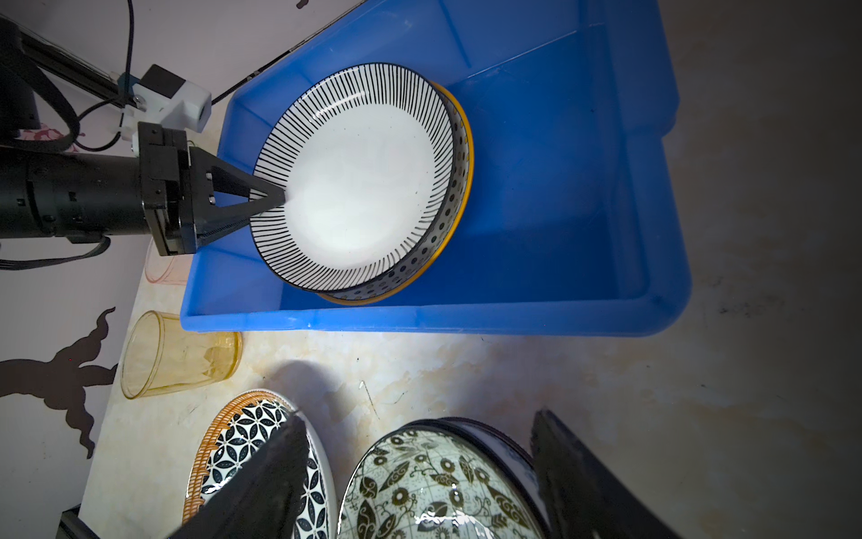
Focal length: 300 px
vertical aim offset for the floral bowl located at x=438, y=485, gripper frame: 105 mm down
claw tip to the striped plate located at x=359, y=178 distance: 244 mm
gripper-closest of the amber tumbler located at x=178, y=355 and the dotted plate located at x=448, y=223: the dotted plate
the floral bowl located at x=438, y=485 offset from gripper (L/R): 13 mm to the right
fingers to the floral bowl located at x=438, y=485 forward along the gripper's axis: 39 mm
